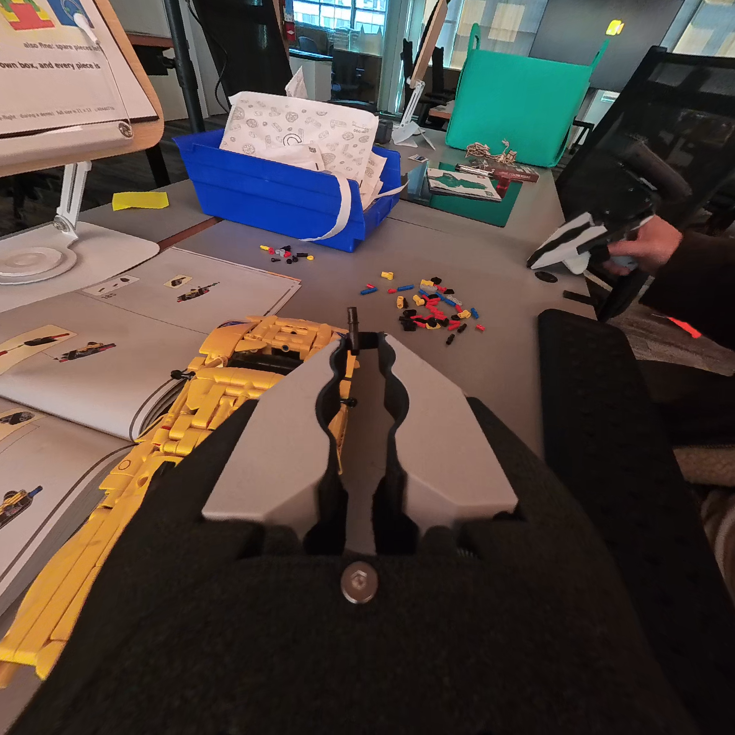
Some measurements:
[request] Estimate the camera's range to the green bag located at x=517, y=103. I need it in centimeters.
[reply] 99.6 cm.
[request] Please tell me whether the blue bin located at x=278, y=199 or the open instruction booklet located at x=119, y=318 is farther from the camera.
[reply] The blue bin.
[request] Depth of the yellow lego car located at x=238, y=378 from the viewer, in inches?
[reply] 7.5 in.
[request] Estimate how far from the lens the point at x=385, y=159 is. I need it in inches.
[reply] 20.5 in.
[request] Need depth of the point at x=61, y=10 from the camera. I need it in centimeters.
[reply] 27.2 cm.
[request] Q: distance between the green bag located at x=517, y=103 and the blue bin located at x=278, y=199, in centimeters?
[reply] 102.8 cm.
